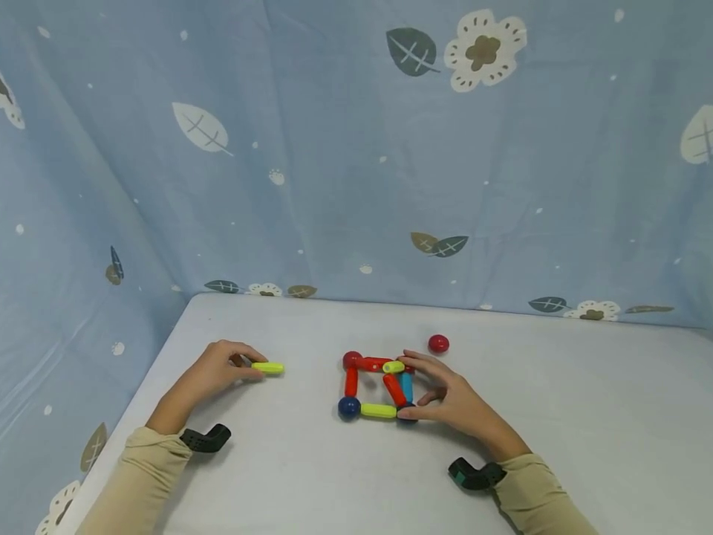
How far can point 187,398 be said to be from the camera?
431mm

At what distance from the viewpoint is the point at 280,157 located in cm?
46.1

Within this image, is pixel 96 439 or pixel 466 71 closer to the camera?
pixel 466 71

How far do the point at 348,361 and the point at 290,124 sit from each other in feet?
1.311

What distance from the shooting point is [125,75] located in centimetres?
40.1

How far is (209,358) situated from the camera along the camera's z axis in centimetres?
47.7

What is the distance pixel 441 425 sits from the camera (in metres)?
0.515

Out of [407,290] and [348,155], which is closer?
[348,155]

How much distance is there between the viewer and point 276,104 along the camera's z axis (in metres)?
0.410

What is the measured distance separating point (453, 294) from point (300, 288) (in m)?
0.290

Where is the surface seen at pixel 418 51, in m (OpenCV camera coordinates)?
(0.065, -0.250, 0.366)

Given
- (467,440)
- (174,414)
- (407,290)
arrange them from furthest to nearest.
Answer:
1. (407,290)
2. (467,440)
3. (174,414)

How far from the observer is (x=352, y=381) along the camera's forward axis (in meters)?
0.538

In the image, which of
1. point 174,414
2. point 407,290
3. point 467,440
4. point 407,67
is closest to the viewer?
point 407,67

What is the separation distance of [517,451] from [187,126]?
2.046 ft

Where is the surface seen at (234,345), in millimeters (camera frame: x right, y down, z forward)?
(-189, 134, 520)

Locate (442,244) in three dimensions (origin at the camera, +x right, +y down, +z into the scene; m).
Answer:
(0.134, -0.040, 0.554)

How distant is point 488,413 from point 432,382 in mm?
108

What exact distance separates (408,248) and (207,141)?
0.346 m

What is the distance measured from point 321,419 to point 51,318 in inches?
15.03

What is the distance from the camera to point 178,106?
1.389 feet

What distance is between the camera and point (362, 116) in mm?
405

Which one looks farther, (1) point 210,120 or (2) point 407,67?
(1) point 210,120
